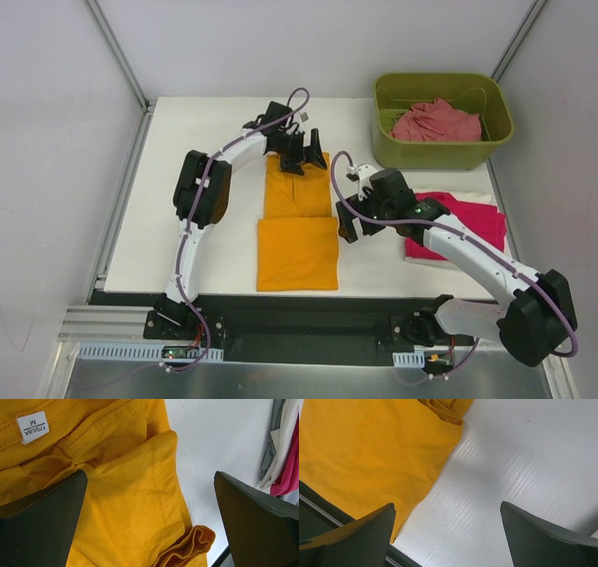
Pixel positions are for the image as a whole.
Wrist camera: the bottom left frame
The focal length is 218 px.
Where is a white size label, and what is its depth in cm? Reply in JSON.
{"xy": [33, 426], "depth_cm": 11.5}
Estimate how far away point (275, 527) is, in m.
0.076
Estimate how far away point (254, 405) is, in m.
0.297
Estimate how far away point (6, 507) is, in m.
0.087
